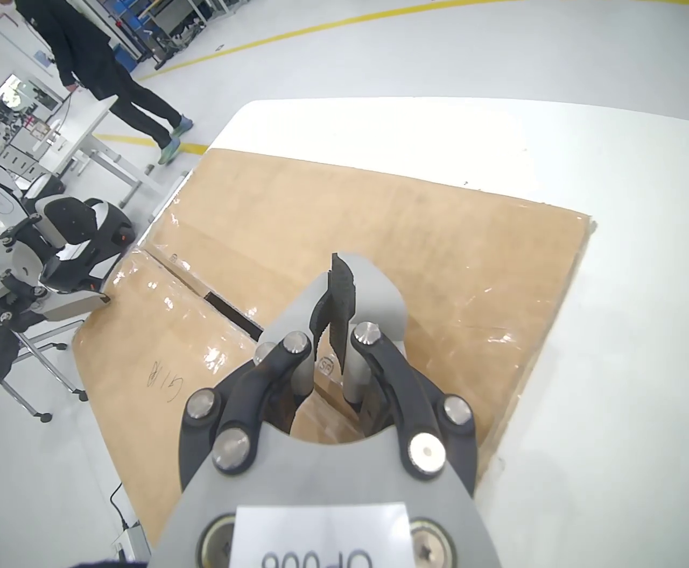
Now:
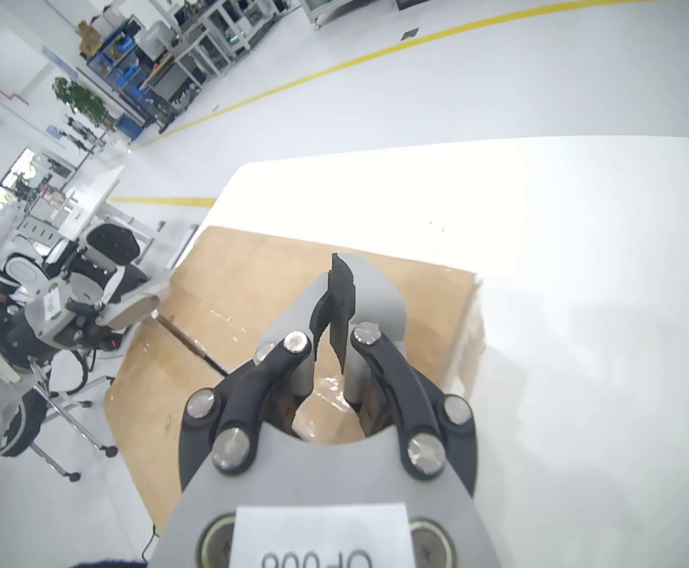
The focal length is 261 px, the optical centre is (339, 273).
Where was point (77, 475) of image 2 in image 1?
[49, 416]
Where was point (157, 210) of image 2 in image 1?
[147, 152]
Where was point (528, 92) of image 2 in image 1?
[559, 76]
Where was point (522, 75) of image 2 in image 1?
[554, 57]
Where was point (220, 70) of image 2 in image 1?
[229, 6]
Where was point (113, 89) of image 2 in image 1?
[110, 15]
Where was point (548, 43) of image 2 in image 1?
[585, 30]
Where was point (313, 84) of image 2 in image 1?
[330, 33]
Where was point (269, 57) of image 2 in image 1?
out of view
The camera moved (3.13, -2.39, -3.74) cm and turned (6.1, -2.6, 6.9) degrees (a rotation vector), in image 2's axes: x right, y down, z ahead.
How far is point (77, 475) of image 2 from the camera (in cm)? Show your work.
Match in image 1: (49, 416)
Lens distortion: too large to triangulate
Depth by eye ≈ 139.1 cm
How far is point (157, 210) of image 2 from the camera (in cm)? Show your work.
Match in image 1: (147, 152)
Lens distortion: too large to triangulate
Depth by eye ≈ 272.2 cm
